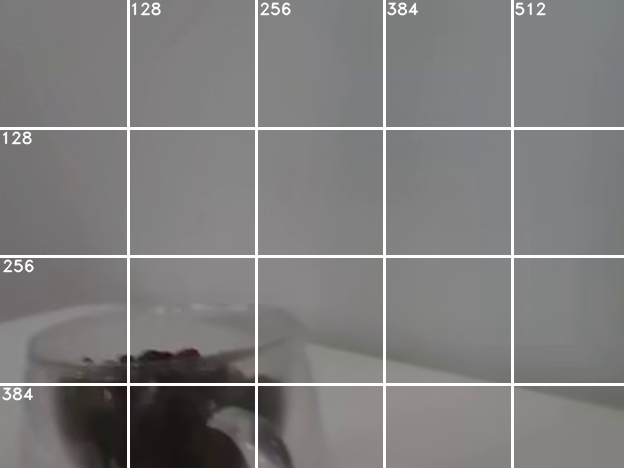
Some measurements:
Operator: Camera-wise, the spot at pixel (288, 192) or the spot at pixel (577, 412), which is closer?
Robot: the spot at pixel (577, 412)
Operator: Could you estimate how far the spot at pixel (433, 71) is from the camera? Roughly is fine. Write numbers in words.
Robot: sixty-one centimetres
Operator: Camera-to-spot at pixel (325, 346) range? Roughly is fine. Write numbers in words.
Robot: seventy-two centimetres
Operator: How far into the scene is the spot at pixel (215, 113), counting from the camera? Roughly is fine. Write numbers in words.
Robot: seventy-three centimetres
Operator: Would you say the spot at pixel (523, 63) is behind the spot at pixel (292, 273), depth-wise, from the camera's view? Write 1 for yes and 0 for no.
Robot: 0
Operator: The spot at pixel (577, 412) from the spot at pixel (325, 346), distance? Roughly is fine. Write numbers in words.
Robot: eighteen centimetres
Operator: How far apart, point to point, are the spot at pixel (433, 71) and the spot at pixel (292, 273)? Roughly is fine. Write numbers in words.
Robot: sixteen centimetres
